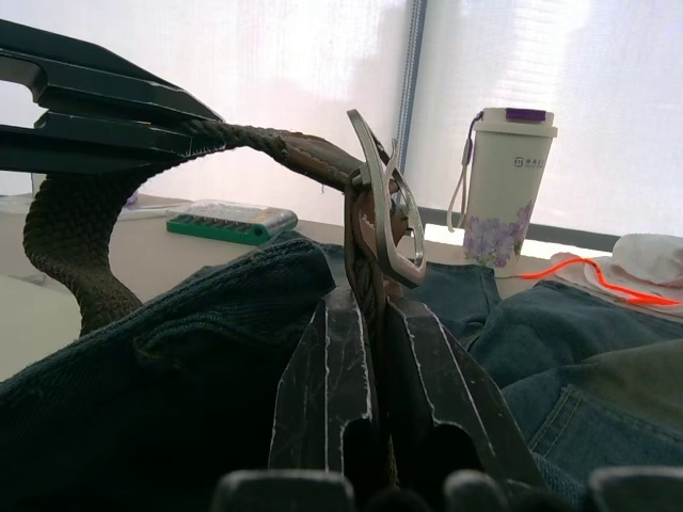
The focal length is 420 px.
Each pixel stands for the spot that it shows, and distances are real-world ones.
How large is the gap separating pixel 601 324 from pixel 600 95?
542 mm

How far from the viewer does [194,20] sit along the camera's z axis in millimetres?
889

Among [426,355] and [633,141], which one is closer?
[426,355]

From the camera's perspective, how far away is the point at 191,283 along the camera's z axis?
9.0cm

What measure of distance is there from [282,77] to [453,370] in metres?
0.885

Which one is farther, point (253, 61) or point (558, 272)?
point (253, 61)

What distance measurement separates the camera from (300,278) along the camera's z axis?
0.095 m

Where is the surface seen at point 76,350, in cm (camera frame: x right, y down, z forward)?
(-5.3, 1.9, 8.4)

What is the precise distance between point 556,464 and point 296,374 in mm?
179

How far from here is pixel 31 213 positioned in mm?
135

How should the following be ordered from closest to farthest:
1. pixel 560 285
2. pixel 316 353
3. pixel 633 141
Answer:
pixel 316 353, pixel 560 285, pixel 633 141

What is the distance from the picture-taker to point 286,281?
0.308ft

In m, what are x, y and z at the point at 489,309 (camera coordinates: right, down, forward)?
(0.125, 0.047, 0.354)

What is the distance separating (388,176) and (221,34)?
93.1 centimetres

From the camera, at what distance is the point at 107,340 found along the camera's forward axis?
0.085m

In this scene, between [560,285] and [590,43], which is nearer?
[560,285]

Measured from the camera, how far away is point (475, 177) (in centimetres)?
48.0

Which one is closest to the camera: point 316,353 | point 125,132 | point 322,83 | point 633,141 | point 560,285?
point 316,353

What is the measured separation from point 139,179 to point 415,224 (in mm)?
90

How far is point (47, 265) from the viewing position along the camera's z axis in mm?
135

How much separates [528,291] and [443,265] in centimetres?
10.6

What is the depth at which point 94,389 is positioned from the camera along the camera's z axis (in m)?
0.087

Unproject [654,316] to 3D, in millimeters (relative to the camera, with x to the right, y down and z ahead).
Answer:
(291, 58, 385)
